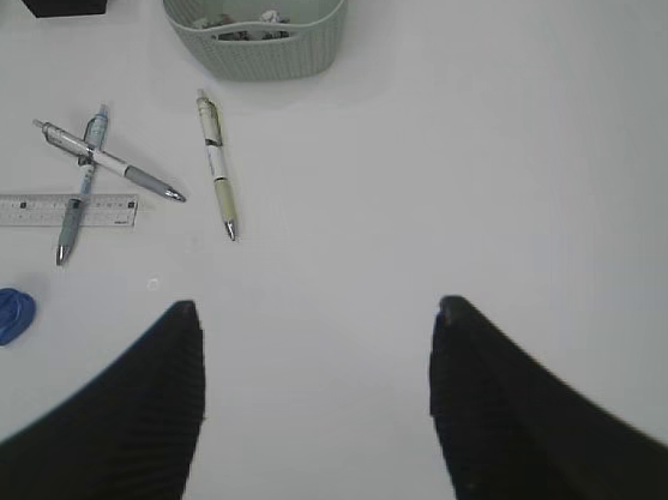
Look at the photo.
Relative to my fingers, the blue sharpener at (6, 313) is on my left.
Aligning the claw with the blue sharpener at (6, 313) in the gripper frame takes 236 mm left and 206 mm down.
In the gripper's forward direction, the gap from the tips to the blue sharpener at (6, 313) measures 291 mm.
